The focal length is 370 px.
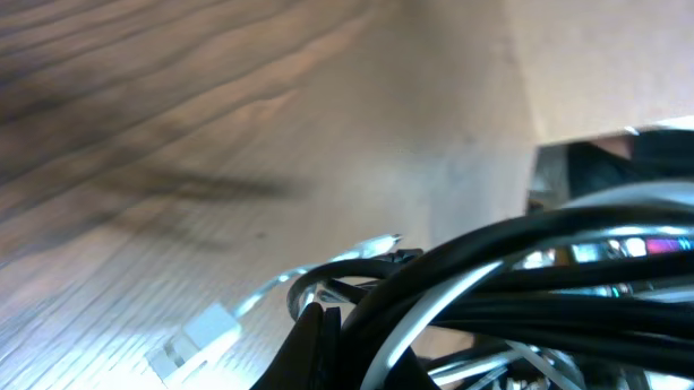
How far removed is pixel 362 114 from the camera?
12.06 inches

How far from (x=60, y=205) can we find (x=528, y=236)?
162mm

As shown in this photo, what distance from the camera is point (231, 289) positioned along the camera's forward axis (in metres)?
0.196

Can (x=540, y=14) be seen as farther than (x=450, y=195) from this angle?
Yes

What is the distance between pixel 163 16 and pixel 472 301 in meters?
0.189

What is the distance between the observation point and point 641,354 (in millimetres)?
68

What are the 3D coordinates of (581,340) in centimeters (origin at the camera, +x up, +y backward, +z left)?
(-2.9, -7.2, -4.7)

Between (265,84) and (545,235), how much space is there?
0.632 feet

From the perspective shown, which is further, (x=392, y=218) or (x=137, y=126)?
(x=392, y=218)

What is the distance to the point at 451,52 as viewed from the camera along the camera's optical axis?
18.58 inches

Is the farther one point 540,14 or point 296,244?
point 540,14

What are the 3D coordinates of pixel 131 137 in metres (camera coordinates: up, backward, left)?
(0.026, -0.163, 0.096)

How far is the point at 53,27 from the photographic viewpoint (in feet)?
0.470

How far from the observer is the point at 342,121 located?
0.929ft

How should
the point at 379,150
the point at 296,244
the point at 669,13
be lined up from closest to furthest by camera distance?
1. the point at 296,244
2. the point at 379,150
3. the point at 669,13

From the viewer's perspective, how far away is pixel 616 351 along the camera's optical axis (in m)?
0.069

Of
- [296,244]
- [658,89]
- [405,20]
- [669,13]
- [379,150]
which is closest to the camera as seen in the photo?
[296,244]

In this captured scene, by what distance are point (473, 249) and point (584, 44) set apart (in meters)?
0.827

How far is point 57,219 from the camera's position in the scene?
13.9cm

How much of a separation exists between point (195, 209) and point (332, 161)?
4.43 inches

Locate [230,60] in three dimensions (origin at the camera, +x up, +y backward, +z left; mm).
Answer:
(76, -207, 66)

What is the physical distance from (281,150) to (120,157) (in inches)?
3.70

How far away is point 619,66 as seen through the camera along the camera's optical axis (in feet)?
2.312
